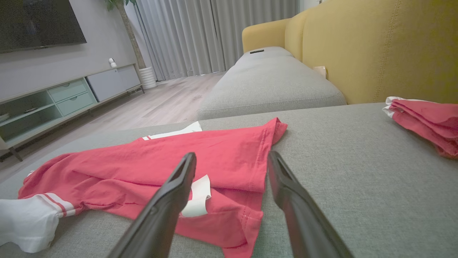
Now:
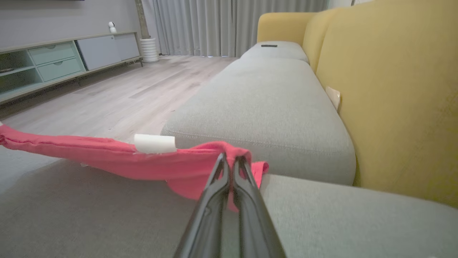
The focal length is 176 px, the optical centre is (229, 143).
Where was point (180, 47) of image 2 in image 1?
[174, 71]
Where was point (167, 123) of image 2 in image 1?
[201, 106]
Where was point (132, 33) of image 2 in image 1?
[131, 65]
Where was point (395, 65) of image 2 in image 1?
[355, 29]
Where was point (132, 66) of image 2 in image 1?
[135, 94]
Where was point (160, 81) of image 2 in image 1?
[165, 101]
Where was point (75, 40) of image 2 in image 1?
[85, 76]
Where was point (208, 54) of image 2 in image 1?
[200, 73]
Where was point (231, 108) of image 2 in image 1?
[246, 87]
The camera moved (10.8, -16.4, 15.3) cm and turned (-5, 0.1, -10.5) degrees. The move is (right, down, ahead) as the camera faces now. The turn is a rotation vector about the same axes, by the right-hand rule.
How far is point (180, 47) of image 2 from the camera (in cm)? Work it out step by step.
Same point in image 1: (174, 71)
Lens distortion: small
With the camera's turn undone = (174, 71) rotated by (5, -0.1, 10.5) degrees = (187, 43)
Disparity in x = 187 − 180 = 7 px, too small to triangulate
Estimated depth ≈ 358.9 cm
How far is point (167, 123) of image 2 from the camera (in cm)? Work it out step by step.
Same point in image 1: (201, 106)
Lens distortion: small
With the camera's turn undone = (201, 106) rotated by (5, -0.1, 10.5) degrees = (209, 85)
Disparity in x = 209 − 167 = 42 px
Pixels from centre = 209 − 229 = -20 px
Depth = (focal length × move right − pixels from centre × move ahead) / disparity = (176 × 10.8 − (-20) × 15.3) / 42 = (1900.8 − (-306)) / 42 = 2206.8 / 42 = 52.5 cm
